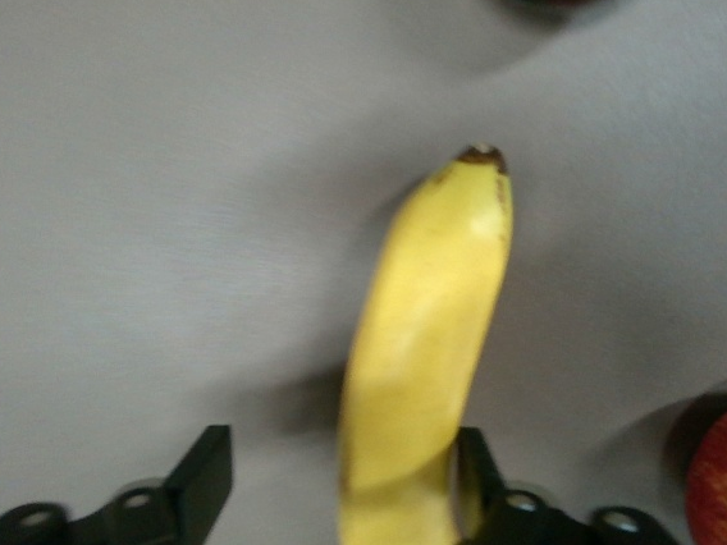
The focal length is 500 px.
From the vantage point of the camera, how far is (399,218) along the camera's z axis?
14.4 cm

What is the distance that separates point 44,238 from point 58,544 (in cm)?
11.2

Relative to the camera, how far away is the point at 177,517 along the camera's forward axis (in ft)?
0.376

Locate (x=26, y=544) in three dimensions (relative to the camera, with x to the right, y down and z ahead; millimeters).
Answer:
(-65, 52, 96)

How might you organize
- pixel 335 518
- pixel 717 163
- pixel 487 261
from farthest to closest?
1. pixel 335 518
2. pixel 717 163
3. pixel 487 261

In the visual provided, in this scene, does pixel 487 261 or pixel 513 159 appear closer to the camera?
pixel 487 261

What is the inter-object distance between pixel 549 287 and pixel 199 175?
0.126 m

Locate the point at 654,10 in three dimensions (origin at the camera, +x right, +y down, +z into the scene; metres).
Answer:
(0.094, -0.084, 0.157)

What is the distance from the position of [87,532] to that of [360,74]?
0.146 metres

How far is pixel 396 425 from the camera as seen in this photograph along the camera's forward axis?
14.0 cm

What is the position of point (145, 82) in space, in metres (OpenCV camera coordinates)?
(-0.073, -0.064, 0.167)

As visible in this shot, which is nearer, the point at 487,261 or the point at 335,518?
the point at 487,261

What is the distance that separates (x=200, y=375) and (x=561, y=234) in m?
0.136

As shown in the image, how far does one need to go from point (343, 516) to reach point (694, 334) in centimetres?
13.3

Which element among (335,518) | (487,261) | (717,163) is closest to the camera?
(487,261)

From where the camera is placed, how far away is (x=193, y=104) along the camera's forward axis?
6.58 inches

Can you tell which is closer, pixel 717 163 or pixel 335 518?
pixel 717 163

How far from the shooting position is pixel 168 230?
17.3cm

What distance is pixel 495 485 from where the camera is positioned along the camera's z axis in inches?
4.73

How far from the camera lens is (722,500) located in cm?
13.9

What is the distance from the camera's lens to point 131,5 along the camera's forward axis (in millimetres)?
164

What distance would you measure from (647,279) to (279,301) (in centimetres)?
12.7

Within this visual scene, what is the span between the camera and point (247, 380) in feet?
0.583
